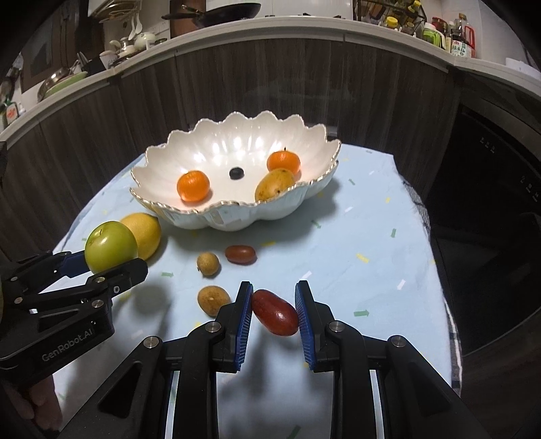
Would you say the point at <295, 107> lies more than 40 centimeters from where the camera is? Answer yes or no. Yes.
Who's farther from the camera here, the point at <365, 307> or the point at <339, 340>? The point at <365, 307> lies farther out.
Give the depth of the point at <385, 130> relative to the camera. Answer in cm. Around 56.1 centimeters.
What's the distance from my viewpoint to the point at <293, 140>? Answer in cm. Estimated at 32.1 centimeters.
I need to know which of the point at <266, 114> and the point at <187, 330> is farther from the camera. The more distant is the point at <266, 114>.
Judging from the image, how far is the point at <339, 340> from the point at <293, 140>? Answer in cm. 31.9 centimeters or so.
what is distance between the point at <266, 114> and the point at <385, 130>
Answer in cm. Estimated: 46.1 centimeters.
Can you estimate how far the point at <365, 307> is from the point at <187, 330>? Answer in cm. Looks like 15.6 centimeters.
